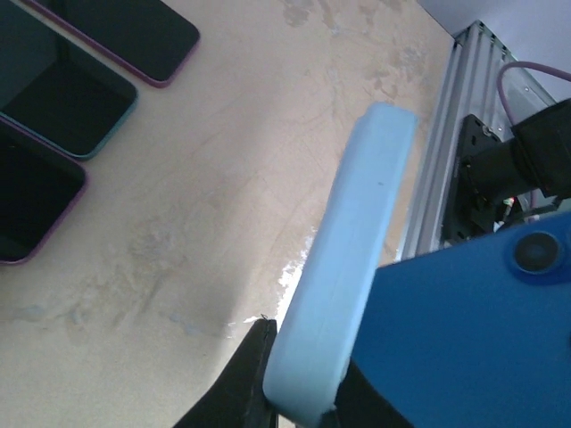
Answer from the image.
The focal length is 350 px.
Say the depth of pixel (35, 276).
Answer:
19.6 cm
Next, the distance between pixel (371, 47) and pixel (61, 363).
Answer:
42.4 cm
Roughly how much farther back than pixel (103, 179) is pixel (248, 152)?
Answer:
6.0 cm
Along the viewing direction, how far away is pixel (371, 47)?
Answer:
41.3 cm
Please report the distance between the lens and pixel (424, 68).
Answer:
45.6 cm
